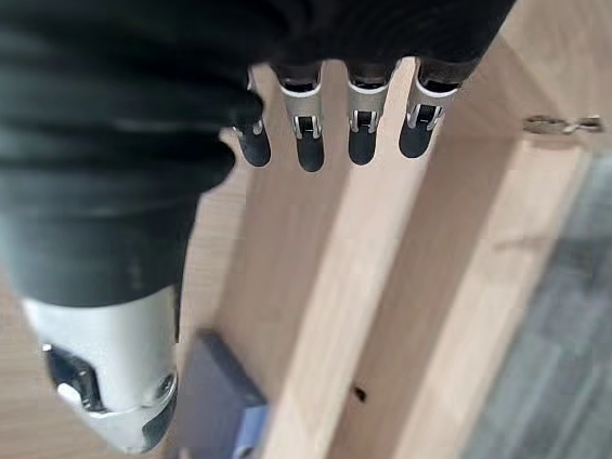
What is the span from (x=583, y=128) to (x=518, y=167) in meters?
0.141

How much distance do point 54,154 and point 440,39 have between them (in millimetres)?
78

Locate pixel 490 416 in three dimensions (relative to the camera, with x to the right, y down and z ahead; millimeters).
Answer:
(358, 364, 670)

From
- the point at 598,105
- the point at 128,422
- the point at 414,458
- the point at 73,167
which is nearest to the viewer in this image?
the point at 73,167

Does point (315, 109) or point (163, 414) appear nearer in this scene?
point (163, 414)

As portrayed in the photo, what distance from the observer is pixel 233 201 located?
0.595 meters

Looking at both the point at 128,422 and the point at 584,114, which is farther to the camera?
the point at 584,114

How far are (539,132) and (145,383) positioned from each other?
2.158 ft

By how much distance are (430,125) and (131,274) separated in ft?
0.463

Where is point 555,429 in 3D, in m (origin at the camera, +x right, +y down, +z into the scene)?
(0.443, 0.356, 0.611)

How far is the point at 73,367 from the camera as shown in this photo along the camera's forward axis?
0.067 metres

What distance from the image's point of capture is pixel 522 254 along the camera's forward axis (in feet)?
2.038

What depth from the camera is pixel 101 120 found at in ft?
0.154

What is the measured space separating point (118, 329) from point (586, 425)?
0.788 meters

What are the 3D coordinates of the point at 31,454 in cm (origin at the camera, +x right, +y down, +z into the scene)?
(-44.4, 36.4, 53.4)

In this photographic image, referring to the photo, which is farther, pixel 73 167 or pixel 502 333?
pixel 502 333

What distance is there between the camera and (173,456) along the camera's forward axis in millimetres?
640

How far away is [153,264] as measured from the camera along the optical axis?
62 millimetres

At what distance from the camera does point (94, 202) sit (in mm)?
50

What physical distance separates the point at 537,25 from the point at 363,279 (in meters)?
0.280

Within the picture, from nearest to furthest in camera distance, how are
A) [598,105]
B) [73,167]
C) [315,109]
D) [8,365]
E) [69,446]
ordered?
[73,167] → [315,109] → [598,105] → [8,365] → [69,446]

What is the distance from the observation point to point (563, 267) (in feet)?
2.085

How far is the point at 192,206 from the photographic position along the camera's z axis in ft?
0.220
